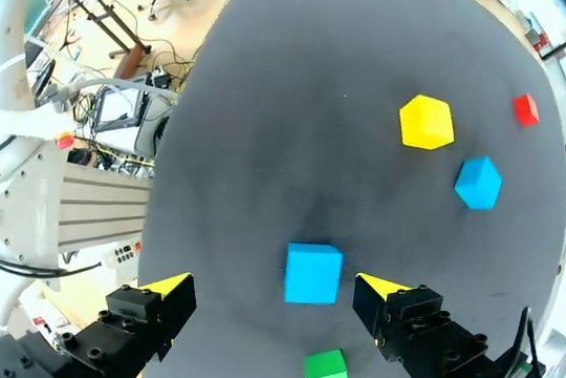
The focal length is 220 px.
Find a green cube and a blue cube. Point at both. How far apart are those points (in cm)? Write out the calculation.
Green cube: at (325, 375), depth ≈ 11.4 cm
Blue cube: at (313, 271), depth ≈ 11.4 cm
Offset in the image plane ≈ 8.2 cm
Depth offset = 11.4 − 11.4 = 0.0 cm
Distance = √(offset in the image plane² + depth offset²) = √(8.2² + 0.0²) = 8.2 cm
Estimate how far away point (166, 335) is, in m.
0.068
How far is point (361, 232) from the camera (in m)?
0.142
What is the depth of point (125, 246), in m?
0.424
